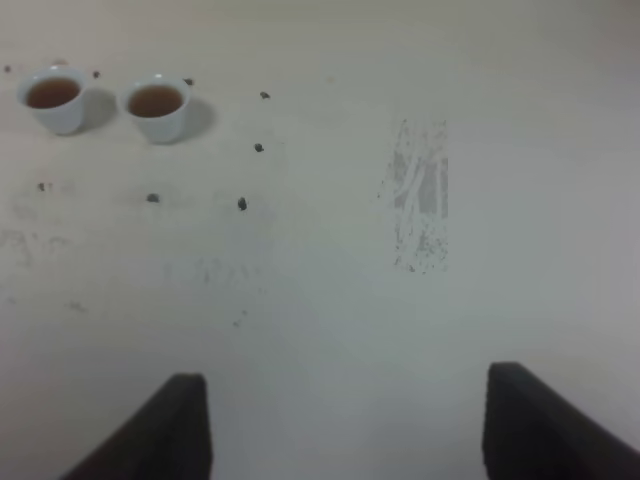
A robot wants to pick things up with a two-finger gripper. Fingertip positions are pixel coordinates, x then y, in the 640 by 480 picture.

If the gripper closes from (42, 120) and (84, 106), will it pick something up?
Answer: No

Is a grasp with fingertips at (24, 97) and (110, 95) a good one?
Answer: Yes

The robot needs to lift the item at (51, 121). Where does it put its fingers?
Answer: [[18, 127], [106, 100]]

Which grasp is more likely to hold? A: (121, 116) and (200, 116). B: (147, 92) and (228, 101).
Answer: A

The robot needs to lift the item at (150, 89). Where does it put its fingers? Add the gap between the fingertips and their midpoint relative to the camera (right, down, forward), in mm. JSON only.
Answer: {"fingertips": [[116, 127], [203, 108]], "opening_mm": 90, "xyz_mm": [-166, -109, 523]}

